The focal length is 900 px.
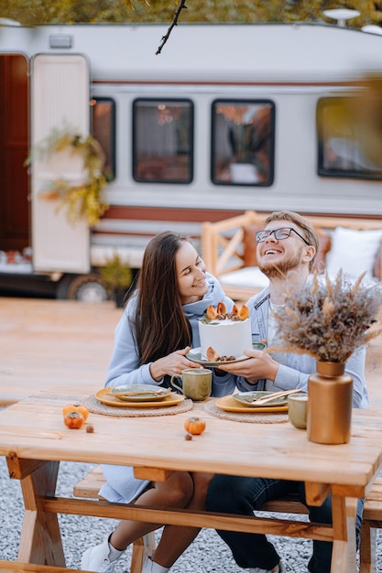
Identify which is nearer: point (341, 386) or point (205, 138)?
point (341, 386)

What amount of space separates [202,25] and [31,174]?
7.11ft

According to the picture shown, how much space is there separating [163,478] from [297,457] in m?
0.33

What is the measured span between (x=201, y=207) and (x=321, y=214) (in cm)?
112

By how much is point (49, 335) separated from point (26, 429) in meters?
4.99

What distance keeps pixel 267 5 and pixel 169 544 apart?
452 inches

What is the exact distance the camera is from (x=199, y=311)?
9.87 ft

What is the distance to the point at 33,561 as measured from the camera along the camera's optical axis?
8.50 feet

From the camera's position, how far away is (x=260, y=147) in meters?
8.28

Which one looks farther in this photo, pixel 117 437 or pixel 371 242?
pixel 371 242

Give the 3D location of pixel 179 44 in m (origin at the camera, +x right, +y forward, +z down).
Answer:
(-0.11, 8.20, -2.20)

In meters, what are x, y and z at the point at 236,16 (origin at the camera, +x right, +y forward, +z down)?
(0.65, 12.75, -3.81)

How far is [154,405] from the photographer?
2523 millimetres

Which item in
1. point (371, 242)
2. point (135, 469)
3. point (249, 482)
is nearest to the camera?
point (135, 469)

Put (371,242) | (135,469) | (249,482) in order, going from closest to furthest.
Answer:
(135,469) → (249,482) → (371,242)

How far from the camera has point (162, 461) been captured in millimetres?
2113

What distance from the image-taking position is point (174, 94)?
831 cm

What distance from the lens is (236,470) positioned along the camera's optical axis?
2051 mm

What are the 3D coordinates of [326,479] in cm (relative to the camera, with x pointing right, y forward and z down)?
(30, 199, 43)

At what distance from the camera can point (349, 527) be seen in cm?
231

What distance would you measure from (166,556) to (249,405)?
1.69ft

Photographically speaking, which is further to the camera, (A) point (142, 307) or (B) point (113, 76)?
(B) point (113, 76)

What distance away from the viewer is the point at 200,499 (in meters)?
2.61
